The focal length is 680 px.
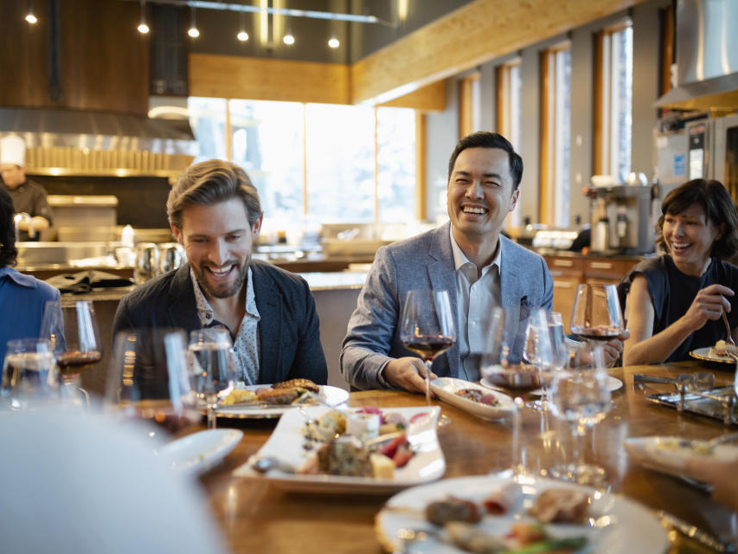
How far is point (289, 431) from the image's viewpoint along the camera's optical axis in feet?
4.08

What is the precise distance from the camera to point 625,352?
2475mm

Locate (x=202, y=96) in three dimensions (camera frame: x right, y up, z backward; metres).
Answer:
(-2.32, 2.51, -9.37)

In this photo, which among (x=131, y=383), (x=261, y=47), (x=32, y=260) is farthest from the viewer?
(x=261, y=47)

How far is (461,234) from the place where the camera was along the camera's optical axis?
2.35m

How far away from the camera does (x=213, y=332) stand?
1.15 m

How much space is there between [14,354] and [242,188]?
3.24ft

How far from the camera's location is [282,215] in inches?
415

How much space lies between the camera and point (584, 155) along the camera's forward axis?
7609 mm

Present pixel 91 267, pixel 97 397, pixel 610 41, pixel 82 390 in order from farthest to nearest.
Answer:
pixel 610 41
pixel 91 267
pixel 97 397
pixel 82 390

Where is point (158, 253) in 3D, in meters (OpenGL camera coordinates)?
(-1.14, 0.13, -3.64)

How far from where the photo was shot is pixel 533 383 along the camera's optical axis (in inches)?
48.2

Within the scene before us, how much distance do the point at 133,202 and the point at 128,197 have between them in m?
0.09

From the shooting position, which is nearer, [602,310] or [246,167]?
[602,310]

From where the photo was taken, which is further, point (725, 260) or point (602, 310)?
point (725, 260)

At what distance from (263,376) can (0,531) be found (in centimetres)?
166

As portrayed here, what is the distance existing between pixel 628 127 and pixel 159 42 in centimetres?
587

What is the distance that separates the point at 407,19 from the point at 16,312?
7126 mm

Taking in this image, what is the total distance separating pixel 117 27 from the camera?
27.2 ft

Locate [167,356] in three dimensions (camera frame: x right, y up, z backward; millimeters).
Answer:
(-273, -107, -911)

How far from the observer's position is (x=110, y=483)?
1.43 feet

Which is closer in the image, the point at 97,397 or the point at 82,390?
the point at 82,390

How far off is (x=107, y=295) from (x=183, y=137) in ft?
17.3
